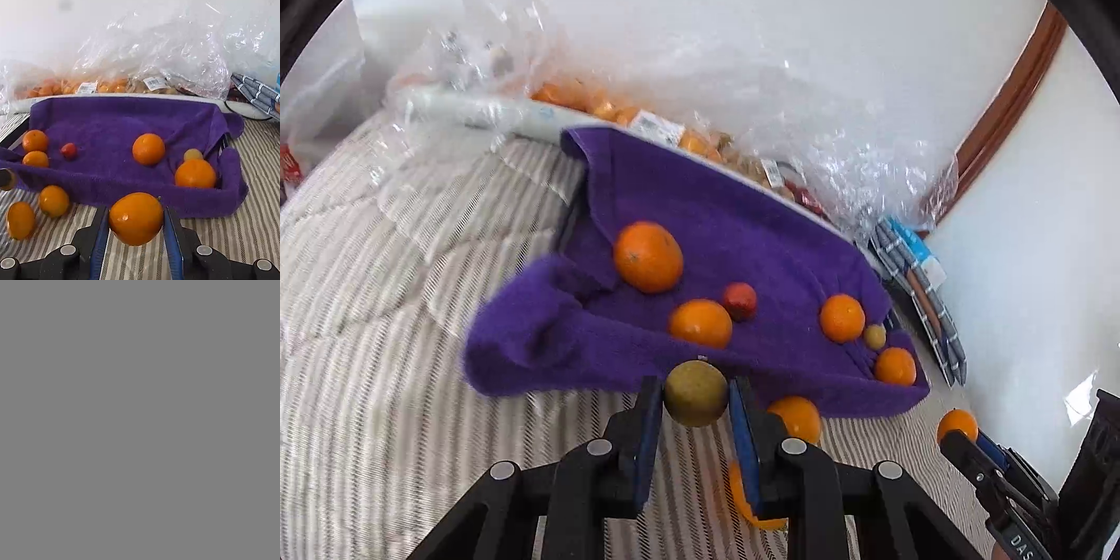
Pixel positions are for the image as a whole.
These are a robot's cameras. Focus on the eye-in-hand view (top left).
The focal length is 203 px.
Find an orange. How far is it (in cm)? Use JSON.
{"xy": [135, 218], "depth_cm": 10.5}
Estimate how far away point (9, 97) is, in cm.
37.1
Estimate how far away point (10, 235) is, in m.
0.170
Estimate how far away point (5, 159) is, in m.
0.261
